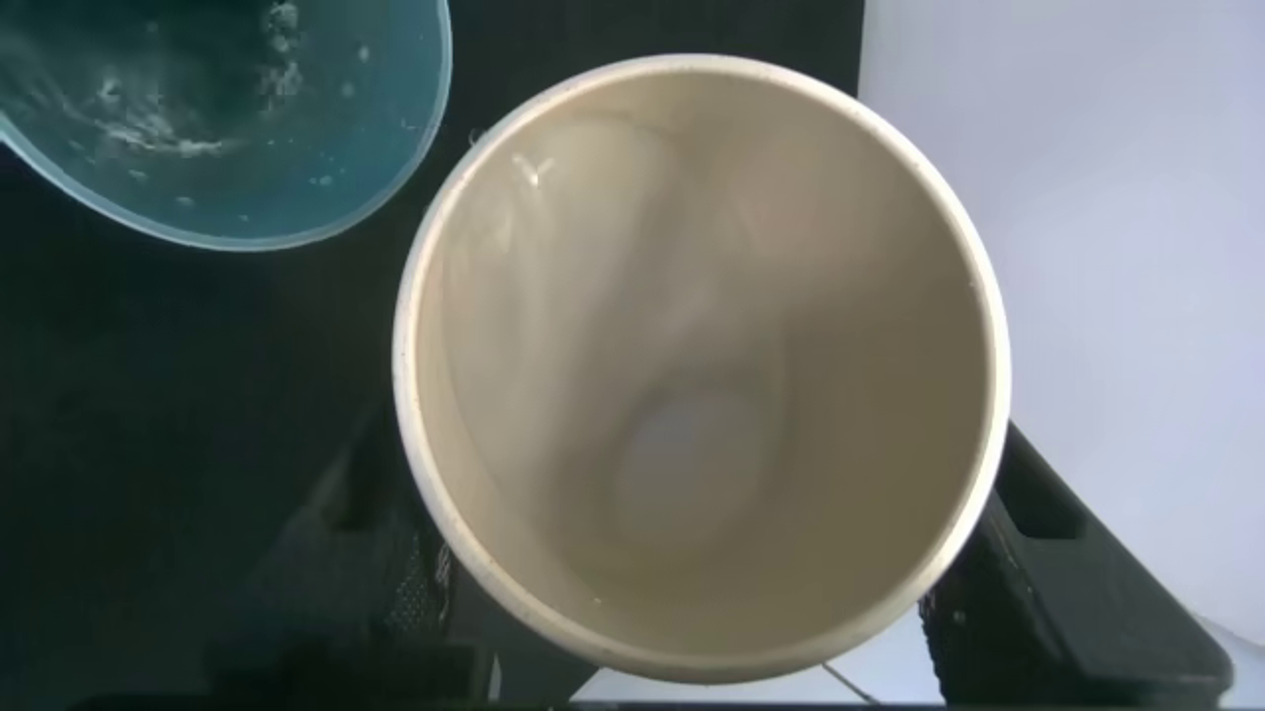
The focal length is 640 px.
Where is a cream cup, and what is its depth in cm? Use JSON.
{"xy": [702, 356], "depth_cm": 12.0}
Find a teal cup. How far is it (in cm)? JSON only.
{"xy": [238, 119], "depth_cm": 17.4}
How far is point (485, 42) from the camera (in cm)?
23.4
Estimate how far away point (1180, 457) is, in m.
0.419
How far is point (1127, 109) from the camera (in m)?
0.341
